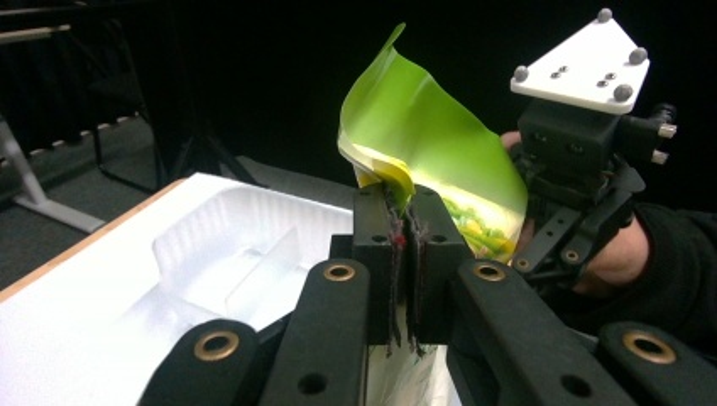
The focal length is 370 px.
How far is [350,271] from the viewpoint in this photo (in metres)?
0.072

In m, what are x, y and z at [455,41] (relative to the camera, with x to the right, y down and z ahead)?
(0.293, -0.489, 1.105)

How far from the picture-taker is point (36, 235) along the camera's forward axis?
141.5cm

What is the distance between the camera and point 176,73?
4.268 feet

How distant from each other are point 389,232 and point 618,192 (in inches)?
6.67

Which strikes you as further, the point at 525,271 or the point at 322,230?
the point at 322,230

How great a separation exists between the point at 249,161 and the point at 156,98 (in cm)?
55.6

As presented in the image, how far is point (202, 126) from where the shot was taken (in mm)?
1421

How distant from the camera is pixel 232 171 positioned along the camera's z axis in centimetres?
153.9

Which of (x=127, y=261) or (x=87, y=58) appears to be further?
(x=87, y=58)

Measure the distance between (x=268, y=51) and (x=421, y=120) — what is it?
1374 mm

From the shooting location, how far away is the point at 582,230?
0.180 m

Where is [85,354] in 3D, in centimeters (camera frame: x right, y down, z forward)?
(-26.0, 14.4, 34.7)

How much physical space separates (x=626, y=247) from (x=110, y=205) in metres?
1.851

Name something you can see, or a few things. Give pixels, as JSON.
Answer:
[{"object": "clear plastic tray", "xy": [227, 254]}]

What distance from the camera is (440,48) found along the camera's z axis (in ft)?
3.710

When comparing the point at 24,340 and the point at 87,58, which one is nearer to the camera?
the point at 24,340

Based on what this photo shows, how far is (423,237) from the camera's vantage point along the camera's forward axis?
0.258 feet
